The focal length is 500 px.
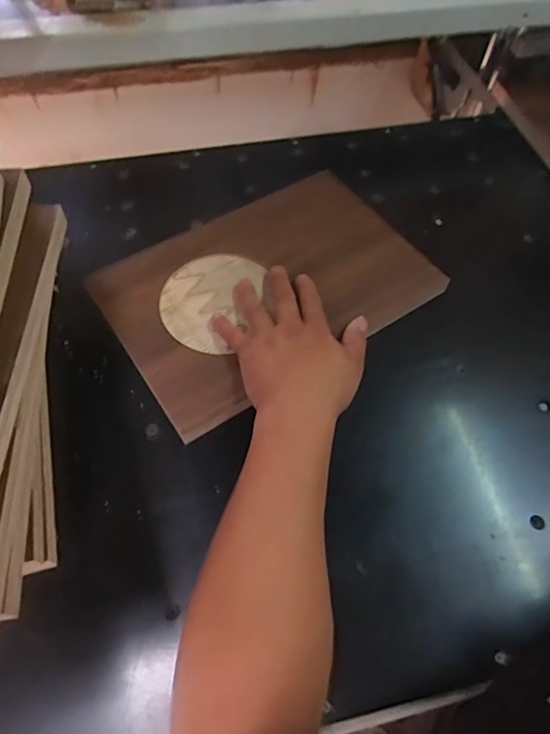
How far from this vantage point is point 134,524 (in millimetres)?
389

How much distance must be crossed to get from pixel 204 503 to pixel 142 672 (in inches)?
4.69

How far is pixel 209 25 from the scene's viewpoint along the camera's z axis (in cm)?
51.7

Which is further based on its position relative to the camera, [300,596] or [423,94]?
[423,94]

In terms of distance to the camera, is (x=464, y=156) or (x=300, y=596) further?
(x=464, y=156)

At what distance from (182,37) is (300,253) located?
25.4 centimetres

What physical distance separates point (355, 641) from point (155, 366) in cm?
26.7

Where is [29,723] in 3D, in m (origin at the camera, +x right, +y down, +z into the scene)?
(-0.157, 0.228, 0.323)

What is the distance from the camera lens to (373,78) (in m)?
0.787

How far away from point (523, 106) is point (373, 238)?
1.035ft

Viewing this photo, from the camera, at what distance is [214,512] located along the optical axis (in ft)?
1.300

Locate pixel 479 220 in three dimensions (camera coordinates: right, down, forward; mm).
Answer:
(237, -170, 583)

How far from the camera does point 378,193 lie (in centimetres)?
56.8

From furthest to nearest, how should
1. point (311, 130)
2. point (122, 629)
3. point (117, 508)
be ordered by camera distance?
point (311, 130), point (117, 508), point (122, 629)

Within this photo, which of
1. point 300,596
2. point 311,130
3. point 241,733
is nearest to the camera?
point 241,733

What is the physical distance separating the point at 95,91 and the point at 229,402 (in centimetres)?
60.3

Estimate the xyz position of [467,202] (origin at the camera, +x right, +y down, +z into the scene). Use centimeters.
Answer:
(22.1, -18.9, 57.8)

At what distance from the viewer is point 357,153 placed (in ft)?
1.913

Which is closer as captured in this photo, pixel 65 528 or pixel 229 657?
pixel 229 657

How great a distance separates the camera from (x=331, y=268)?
51.0cm

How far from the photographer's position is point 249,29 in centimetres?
53.1

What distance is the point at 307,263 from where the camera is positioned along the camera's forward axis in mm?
512

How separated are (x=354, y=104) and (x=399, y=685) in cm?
83.9
